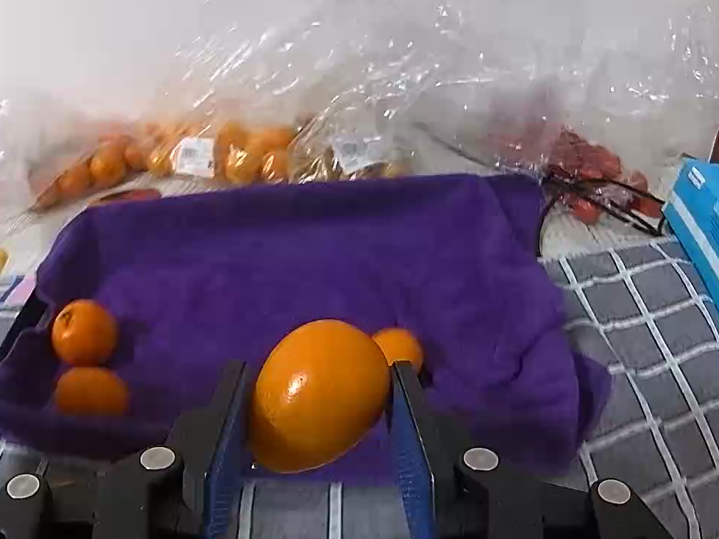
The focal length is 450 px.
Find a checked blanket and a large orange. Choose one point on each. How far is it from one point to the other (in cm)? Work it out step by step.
Checked blanket: pixel (679, 419), depth ~ 17.7 cm
Large orange: pixel (320, 395), depth ~ 10.1 cm
Difference in the image plane ~ 20.3 cm
Depth difference = 17.7 - 10.1 = 7.6 cm
Straight-line distance = sqrt(difference in the image plane**2 + depth difference**2) = sqrt(20.3**2 + 7.6**2) = 21.7 cm
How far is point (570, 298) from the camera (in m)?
0.263
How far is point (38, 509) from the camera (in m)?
0.057
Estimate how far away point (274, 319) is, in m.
0.281
